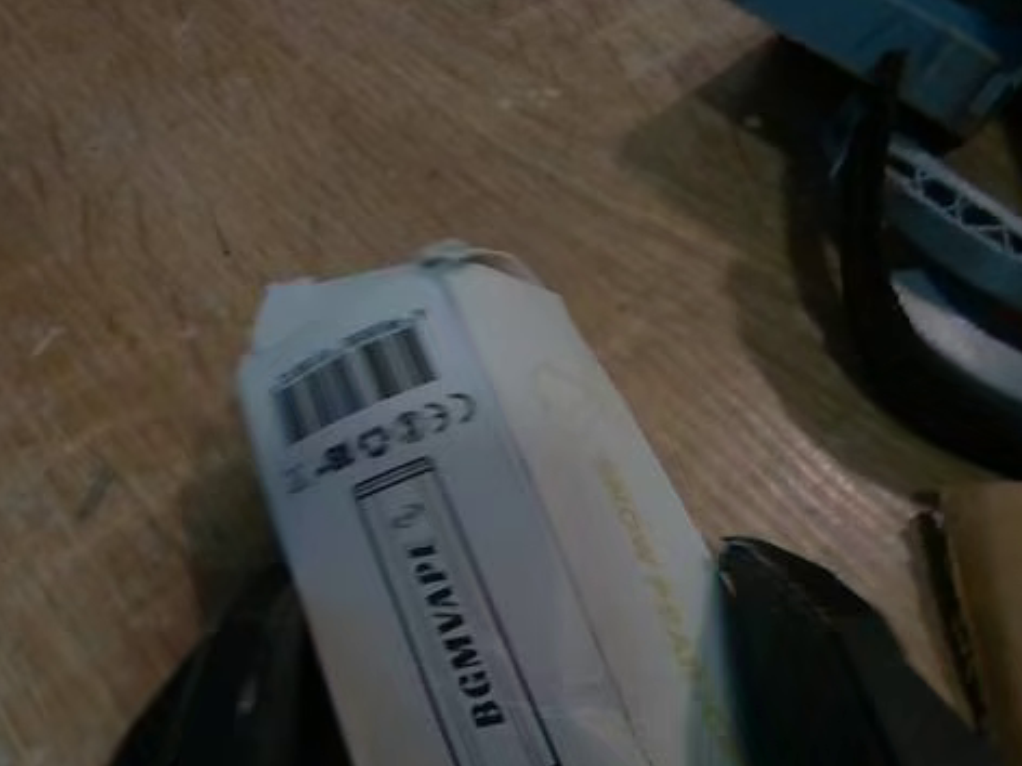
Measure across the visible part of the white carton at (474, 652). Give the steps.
Real span: about 4.4 cm
Opposite edges: (334, 698), (713, 575)
Span in pixels = sqrt((713 - 334)^2 + (698 - 575)^2) = 398 px
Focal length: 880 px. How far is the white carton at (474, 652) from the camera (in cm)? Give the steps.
Distance from the camera = focal length * real span / span in pixels = 880 * 4.4 / 398 = 9.7 cm
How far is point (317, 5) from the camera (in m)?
0.167
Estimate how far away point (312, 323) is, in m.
0.105
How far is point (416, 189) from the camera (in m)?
0.148
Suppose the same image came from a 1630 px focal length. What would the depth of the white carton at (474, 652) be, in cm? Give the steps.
Distance from the camera = focal length * real span / span in pixels = 1630 * 4.4 / 398 = 18.0 cm
